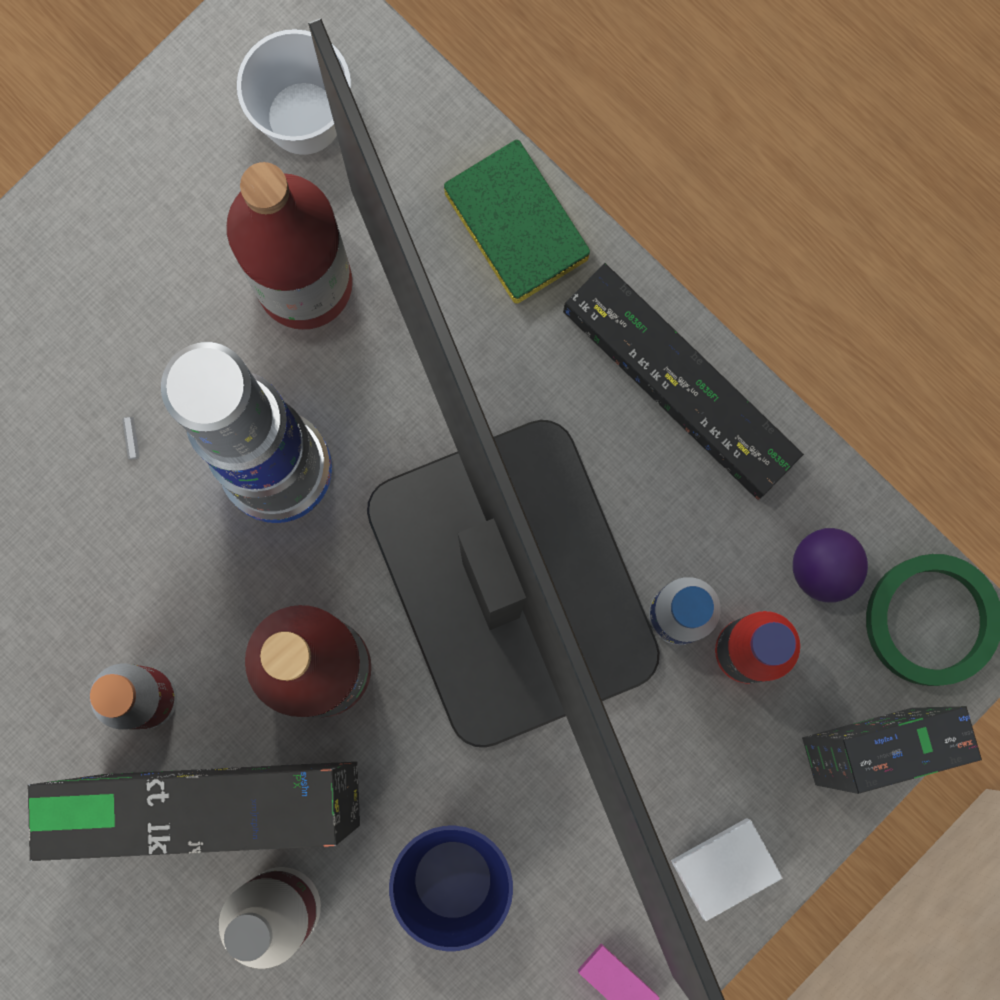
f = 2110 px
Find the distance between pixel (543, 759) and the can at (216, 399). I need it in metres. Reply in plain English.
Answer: distance from pixel (543, 759) to the can at (216, 399) is roughly 0.50 m
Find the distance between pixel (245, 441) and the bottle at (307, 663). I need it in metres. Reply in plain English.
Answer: distance from pixel (245, 441) to the bottle at (307, 663) is roughly 0.14 m
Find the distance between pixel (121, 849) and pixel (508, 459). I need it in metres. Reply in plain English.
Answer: distance from pixel (121, 849) to pixel (508, 459) is roughly 0.45 m
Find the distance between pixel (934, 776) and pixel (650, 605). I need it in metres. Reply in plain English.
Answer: distance from pixel (934, 776) to pixel (650, 605) is roughly 1.03 m
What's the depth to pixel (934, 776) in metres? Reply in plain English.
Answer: The scene depth at pixel (934, 776) is 2.54 m.
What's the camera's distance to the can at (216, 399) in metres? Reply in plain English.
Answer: The z-distance from the camera to the can at (216, 399) is 1.24 m.
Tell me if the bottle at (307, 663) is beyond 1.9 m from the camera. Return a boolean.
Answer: false
